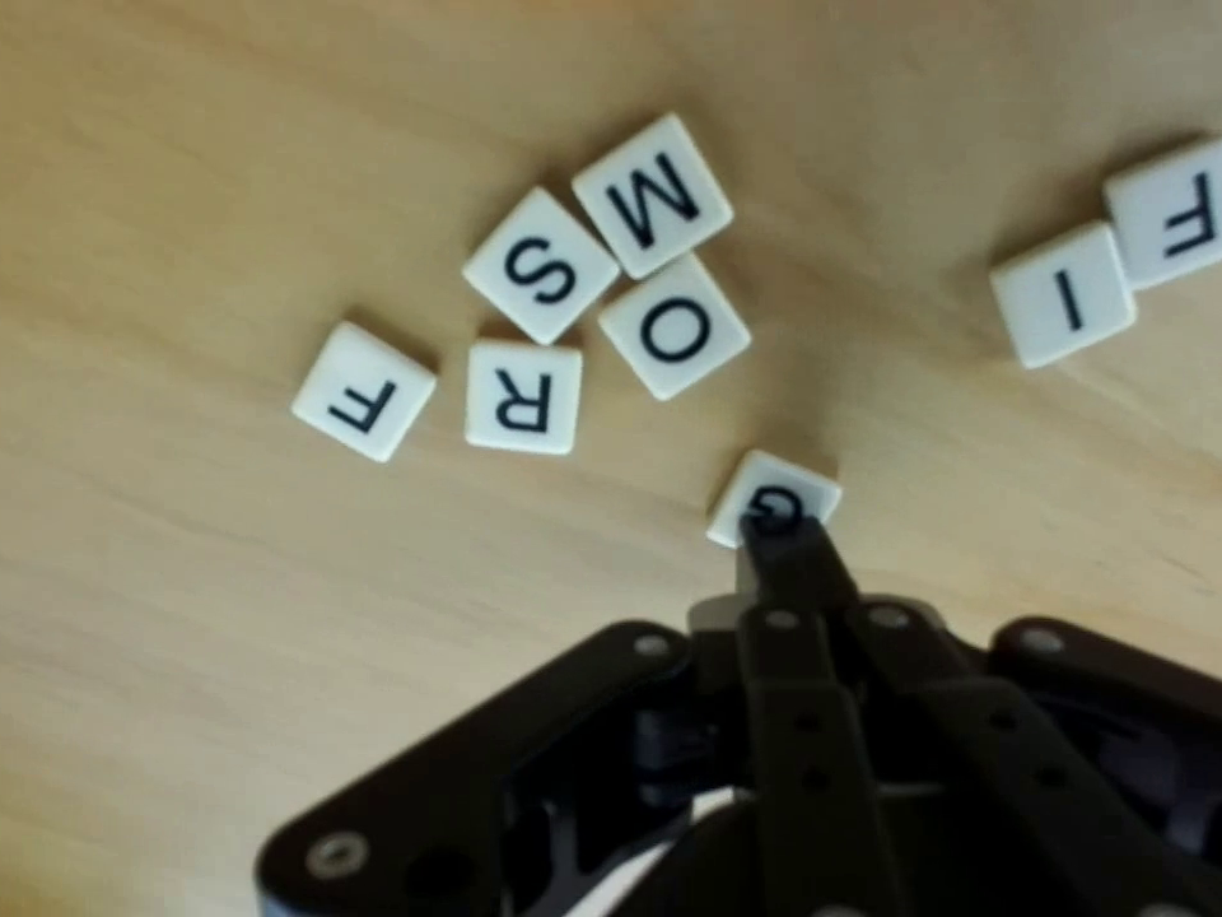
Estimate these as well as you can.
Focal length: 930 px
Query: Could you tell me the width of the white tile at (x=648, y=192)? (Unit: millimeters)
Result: 19
